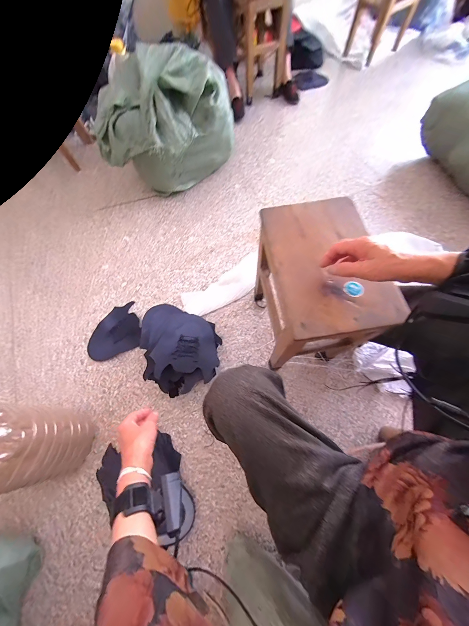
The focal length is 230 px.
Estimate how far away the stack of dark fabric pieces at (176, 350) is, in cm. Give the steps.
Edge pixels: (171, 305), (171, 398)
Real size: about 32.2 cm
Apparent size = 398 - 305 = 93 px
Depth = focal length * real size / apparent size = 230 * 32.2 / 93 = 79.6 cm
